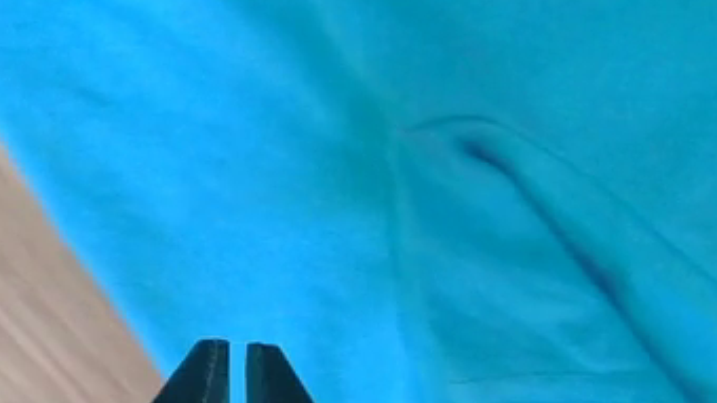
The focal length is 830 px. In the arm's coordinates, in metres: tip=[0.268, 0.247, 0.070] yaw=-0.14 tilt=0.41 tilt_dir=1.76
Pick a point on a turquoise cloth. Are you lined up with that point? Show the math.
Turquoise cloth: pixel (481, 81)
Where the gripper would land: (268, 232)
Gap right in the picture ≈ 0.043 m
Gap up in the picture ≈ 0.042 m
Picture right, in the arm's axes = (cos(yaw), sin(yaw)) = (cos(-0.14), sin(-0.14)) = (0.990, -0.140)
Picture up, in the arm's axes = (-sin(yaw), cos(yaw)) = (0.140, 0.990)
Move = gap right × picture right + gap up × picture up = 0.043 × (0.990, -0.140) + 0.042 × (0.140, 0.990) = (0.048, 0.036) m
New position = tip + move = (0.268, 0.247) + (0.048, 0.036) = (0.316, 0.283) m
Length of the move = √(0.048² + 0.036²) = 0.060 m
Lined up (within 0.02 m)? 0.060 ≥ 0.02, so no
